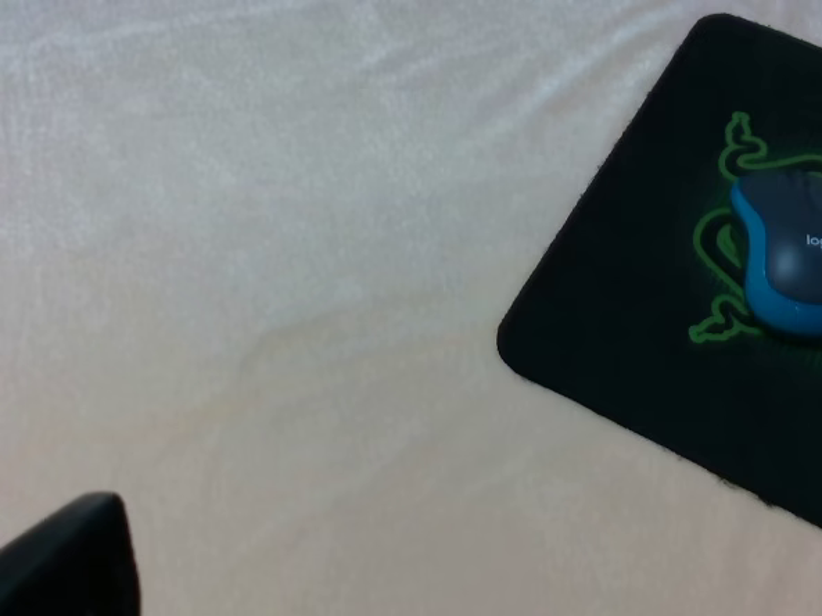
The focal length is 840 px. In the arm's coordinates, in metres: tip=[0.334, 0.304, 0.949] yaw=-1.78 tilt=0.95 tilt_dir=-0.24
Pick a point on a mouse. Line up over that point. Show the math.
Mouse: pixel (799, 236)
Where the gripper would land: below the picture
Gap right in the picture ≈ 0.160 m
Gap up in the picture ≈ 0.194 m
Picture right, in the arm's axes = (cos(yaw), sin(yaw)) = (cos(-1.78), sin(-1.78)) = (-0.208, -0.978)
Picture up, in the arm's axes = (-sin(yaw), cos(yaw)) = (0.978, -0.208)
Move = gap right × picture right + gap up × picture up = 0.160 × (-0.208, -0.978) + 0.194 × (0.978, -0.208) = (0.156, -0.197) m
Target = tip + move = (0.334, 0.304) + (0.156, -0.197) = (0.490, 0.107) m
Distance to move = √(0.156² + (-0.197)²) = 0.251 m
Already lined up (within 0.02 m)? 0.251 ≥ 0.02, so no
